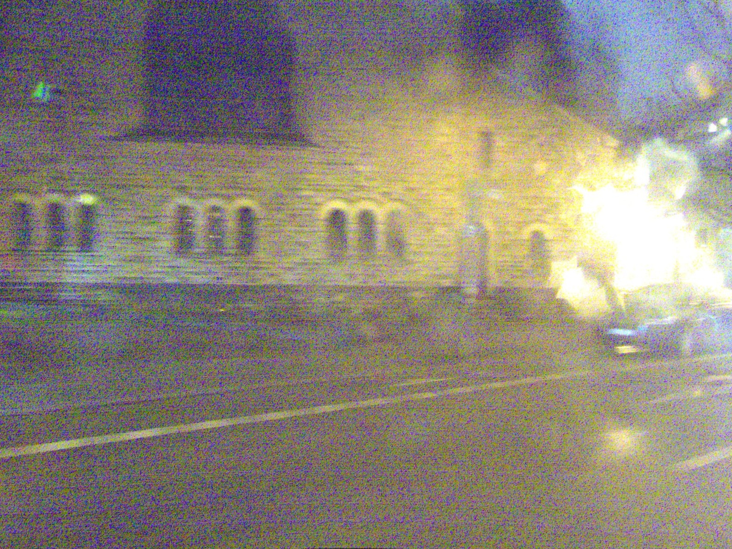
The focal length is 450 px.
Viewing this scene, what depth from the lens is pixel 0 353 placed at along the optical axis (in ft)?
23.3

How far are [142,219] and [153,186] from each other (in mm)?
1135

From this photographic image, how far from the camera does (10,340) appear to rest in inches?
288

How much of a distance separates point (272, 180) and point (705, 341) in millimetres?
13480

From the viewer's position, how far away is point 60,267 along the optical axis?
49.0 feet

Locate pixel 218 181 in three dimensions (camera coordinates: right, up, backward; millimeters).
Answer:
(-5123, 3088, -15537)

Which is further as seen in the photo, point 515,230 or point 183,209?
point 515,230

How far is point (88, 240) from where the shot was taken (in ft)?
50.4

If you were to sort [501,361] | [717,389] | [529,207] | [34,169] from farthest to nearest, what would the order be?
[529,207], [34,169], [501,361], [717,389]

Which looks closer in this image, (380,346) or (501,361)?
(501,361)

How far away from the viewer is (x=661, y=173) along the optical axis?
162ft

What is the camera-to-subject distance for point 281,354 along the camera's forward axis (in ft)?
28.3

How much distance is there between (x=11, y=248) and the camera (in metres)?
14.9

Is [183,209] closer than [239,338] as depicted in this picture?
No

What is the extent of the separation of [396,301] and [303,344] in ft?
16.1

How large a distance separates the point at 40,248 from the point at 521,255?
17.2 metres

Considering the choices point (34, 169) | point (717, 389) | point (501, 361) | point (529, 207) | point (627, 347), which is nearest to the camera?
point (717, 389)

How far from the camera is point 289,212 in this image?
51.7ft

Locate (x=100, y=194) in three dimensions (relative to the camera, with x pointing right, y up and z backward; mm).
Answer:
(-9025, 2614, -15114)

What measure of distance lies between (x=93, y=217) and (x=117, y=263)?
1872 millimetres

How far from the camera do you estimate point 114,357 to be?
7.88 meters

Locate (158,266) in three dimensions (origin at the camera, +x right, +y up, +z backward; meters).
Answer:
(-7.13, 0.27, -15.31)

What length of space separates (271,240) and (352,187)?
3.39 metres
